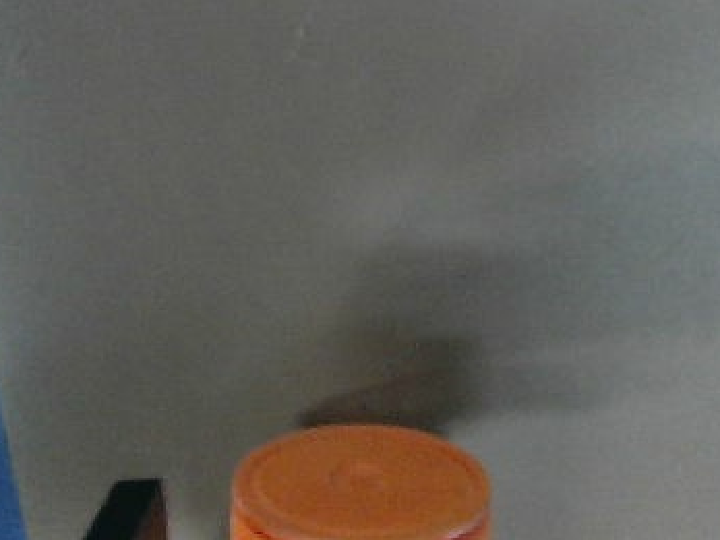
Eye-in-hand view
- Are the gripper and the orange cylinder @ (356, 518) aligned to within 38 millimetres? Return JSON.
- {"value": true}
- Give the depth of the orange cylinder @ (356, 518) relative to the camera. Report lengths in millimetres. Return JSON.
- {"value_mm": 163}
